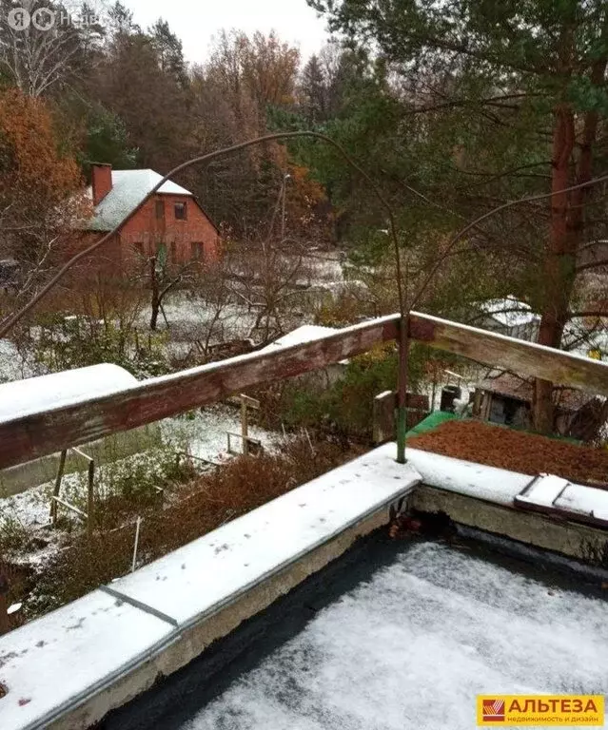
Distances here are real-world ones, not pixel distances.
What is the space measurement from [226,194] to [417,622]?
3492 centimetres

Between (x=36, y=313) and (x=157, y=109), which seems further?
(x=157, y=109)

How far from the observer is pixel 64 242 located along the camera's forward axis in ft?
63.5

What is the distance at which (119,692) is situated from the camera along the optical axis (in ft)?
5.10

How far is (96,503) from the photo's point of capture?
458 inches

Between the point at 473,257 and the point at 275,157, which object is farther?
the point at 275,157

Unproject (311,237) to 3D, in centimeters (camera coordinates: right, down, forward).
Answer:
(43, -718, 3294)

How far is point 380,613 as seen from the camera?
2.01 metres

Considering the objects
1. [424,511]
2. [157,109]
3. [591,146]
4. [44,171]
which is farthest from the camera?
[157,109]

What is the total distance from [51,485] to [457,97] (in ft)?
35.2

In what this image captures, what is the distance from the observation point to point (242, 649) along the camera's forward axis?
5.96ft

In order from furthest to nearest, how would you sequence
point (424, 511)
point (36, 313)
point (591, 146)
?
point (36, 313)
point (591, 146)
point (424, 511)

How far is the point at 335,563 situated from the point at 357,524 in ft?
0.59

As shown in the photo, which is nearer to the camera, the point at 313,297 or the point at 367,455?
the point at 367,455

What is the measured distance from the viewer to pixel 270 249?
19609mm

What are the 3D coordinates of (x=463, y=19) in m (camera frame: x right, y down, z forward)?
(2.11, -4.57, 7.76)

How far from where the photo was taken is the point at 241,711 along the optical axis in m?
1.60

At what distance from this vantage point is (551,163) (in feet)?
27.9

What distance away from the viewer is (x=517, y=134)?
7.68 m

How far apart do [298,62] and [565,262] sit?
121ft

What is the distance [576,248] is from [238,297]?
1329 cm

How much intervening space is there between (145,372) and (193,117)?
74.9 feet

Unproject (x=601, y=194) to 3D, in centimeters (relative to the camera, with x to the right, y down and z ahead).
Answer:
(444, -254, 874)
